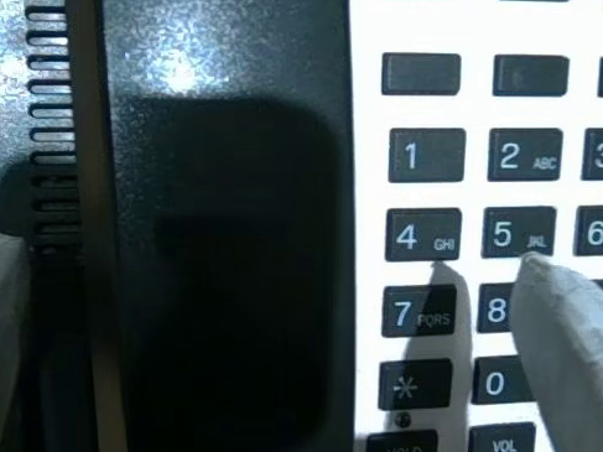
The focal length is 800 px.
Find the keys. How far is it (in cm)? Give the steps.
Position in the image: (498, 226)
Edge pixels: (483, 232), (554, 232)
Apparent span = 554 - 483 = 71 px
Real span: about 1.3 cm
Depth = focal length * real span / apparent span = 800 * 1.3 / 71 = 14.6 cm
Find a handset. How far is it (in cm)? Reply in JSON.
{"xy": [214, 263], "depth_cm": 11.1}
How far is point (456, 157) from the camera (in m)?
0.139
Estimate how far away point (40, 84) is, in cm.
13.8
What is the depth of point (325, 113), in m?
0.112
